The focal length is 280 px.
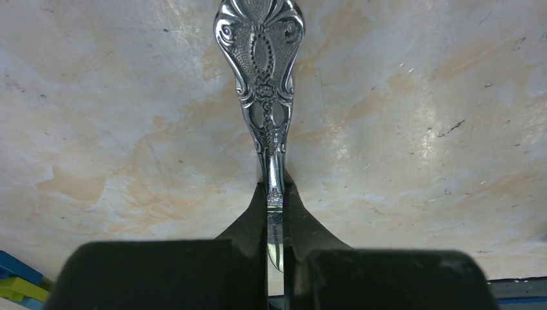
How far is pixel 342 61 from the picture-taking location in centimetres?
9.2

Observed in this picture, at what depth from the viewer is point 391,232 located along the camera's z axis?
189 mm

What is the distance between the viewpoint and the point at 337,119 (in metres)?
0.111

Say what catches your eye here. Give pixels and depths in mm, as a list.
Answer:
- silver knife [261, 77]: 94 mm

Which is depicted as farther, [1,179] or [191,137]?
[1,179]

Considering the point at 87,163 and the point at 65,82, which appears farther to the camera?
the point at 87,163

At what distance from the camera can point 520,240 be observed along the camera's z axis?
19.6 centimetres

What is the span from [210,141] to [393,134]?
78mm

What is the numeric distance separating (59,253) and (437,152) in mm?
286

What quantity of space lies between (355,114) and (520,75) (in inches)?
2.20

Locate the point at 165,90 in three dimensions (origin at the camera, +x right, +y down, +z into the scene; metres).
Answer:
(-0.041, -0.023, 0.102)

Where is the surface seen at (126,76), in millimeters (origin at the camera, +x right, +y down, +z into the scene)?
(-53, -28, 97)

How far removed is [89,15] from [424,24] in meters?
0.099

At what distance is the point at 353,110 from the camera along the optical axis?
0.107 meters

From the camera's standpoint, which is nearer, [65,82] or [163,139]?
[65,82]

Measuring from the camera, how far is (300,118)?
111mm

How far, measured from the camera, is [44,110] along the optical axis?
0.110 metres

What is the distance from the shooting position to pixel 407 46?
3.42 inches
